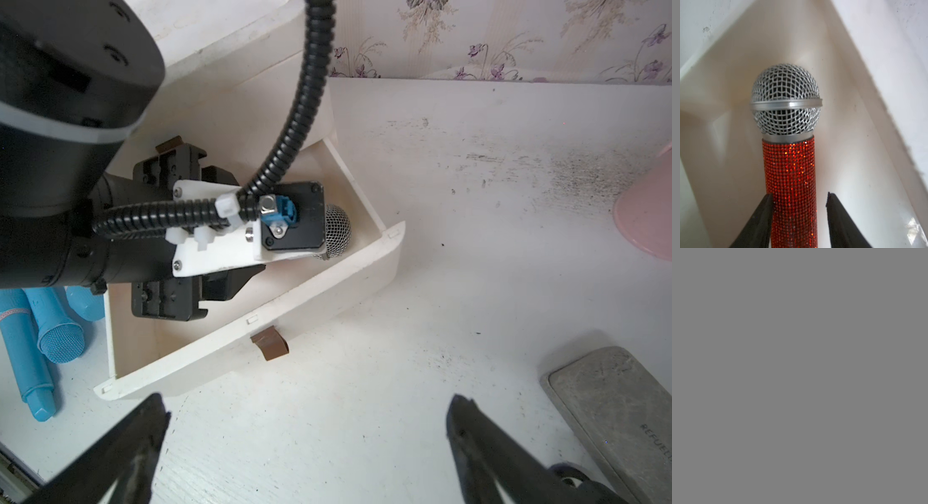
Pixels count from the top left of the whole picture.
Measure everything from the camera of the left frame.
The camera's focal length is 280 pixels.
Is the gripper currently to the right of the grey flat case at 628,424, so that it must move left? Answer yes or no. no
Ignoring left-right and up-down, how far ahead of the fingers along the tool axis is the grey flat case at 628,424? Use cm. 8.3
